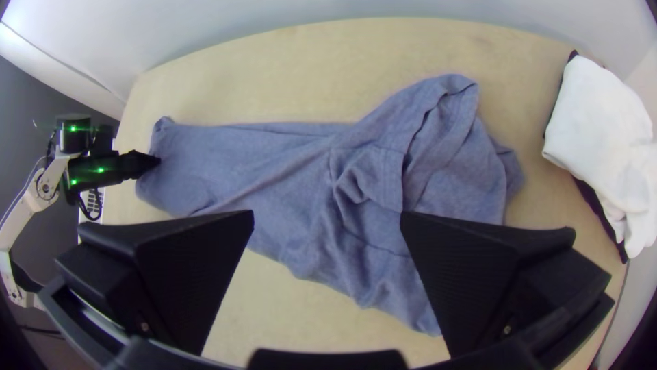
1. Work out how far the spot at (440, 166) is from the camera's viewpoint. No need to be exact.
approximately 18cm
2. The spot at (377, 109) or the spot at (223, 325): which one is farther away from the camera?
the spot at (223, 325)
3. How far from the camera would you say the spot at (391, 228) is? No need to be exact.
approximately 21cm
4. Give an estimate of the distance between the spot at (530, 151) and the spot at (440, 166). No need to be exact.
approximately 14cm
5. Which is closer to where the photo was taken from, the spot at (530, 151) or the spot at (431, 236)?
the spot at (431, 236)
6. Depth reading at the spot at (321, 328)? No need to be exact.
approximately 22cm
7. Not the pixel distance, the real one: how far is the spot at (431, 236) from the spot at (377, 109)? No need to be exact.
approximately 16cm
